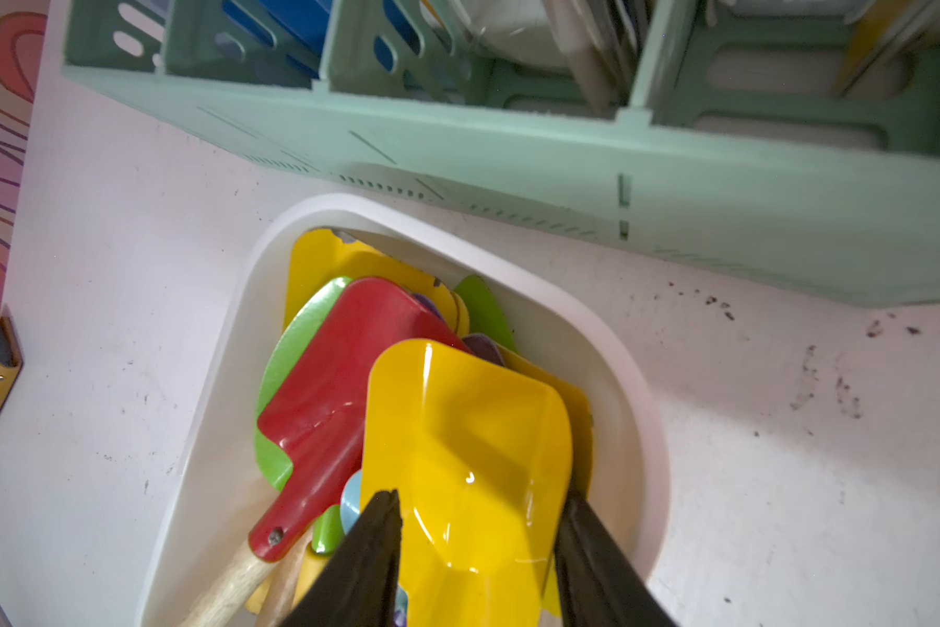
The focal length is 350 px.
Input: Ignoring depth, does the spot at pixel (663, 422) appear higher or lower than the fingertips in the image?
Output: Higher
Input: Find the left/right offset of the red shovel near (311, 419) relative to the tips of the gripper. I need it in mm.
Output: Left by 74 mm
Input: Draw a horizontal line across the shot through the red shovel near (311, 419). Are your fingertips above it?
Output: No
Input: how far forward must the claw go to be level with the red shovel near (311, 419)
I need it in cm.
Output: 5 cm
